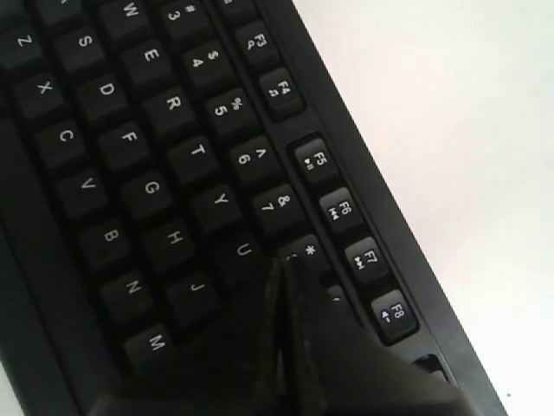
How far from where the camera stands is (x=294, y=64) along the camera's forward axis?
15.3 cm

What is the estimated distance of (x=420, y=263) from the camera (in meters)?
0.146

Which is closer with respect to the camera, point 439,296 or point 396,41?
point 439,296

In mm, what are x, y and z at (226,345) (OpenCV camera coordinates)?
(-8, 25, 70)

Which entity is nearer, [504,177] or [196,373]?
[196,373]

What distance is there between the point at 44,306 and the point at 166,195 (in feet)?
0.173

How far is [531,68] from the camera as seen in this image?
17.2cm

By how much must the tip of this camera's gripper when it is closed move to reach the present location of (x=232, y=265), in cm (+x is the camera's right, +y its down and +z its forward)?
(-1.6, -0.9, 2.1)

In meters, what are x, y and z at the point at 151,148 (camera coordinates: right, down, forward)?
(-0.043, -0.014, 0.147)

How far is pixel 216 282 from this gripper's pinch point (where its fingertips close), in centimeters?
3.0

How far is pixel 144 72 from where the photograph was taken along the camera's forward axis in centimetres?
14.9

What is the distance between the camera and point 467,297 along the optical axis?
160 millimetres

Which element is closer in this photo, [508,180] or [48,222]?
[48,222]

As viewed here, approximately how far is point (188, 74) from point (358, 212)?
76mm

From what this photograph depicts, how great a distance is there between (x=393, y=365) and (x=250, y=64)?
0.114 meters

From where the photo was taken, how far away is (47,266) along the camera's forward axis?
141mm

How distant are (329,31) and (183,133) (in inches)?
2.93

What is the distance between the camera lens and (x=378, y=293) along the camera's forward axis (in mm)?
141

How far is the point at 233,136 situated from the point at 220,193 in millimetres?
21

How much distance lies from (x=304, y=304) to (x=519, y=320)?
11.4 centimetres

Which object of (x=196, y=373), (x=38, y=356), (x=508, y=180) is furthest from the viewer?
(x=508, y=180)

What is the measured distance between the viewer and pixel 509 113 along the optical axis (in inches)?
6.69

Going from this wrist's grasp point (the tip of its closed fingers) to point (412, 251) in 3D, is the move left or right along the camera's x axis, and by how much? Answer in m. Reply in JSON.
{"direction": "right", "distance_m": 0.045}

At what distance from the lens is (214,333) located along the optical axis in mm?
75

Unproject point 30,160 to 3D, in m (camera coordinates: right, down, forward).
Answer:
(-0.083, -0.010, 0.145)

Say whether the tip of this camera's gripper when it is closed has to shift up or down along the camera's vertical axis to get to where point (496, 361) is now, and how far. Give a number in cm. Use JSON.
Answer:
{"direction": "down", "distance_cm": 2.9}

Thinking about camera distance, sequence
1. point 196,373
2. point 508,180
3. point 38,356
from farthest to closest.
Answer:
point 508,180 > point 38,356 > point 196,373
